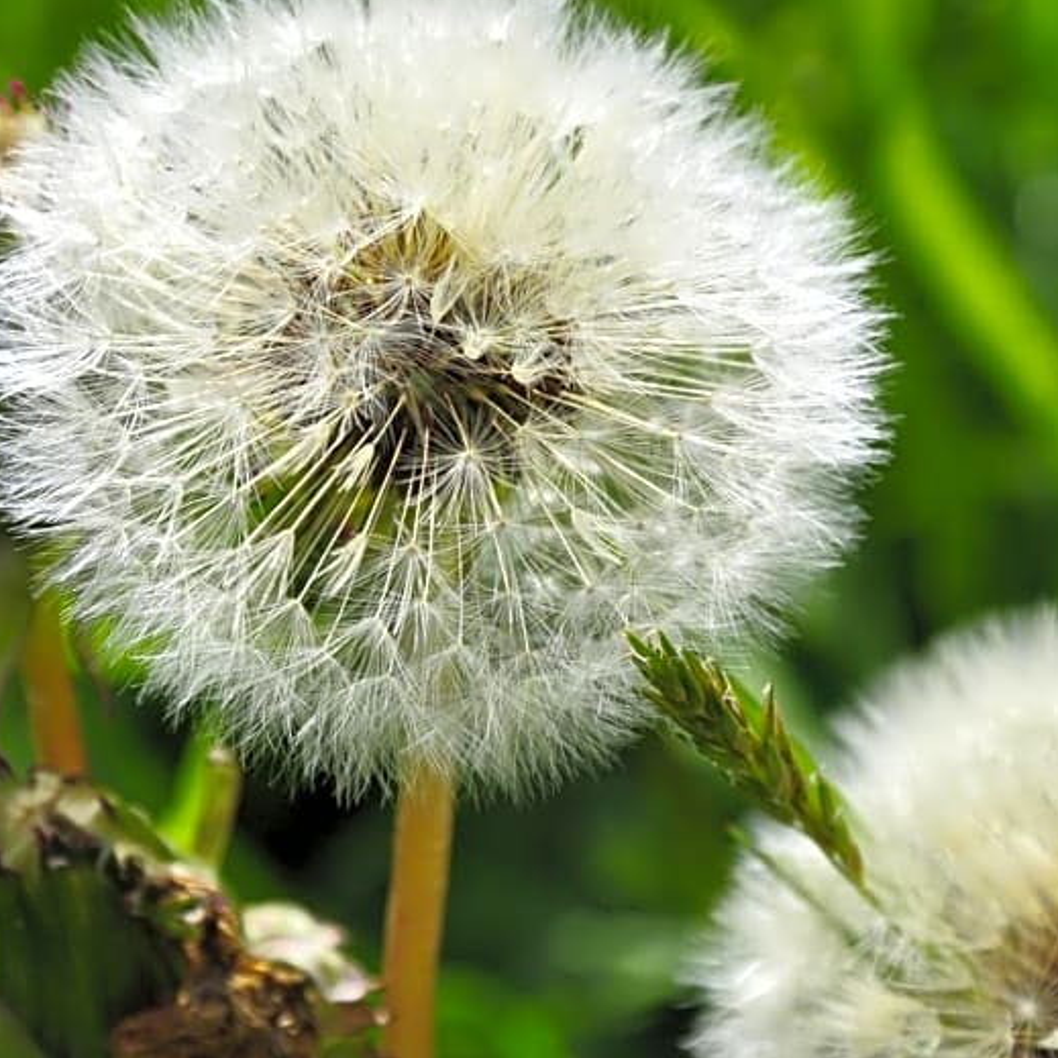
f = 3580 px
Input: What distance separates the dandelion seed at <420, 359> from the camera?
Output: 173 mm.
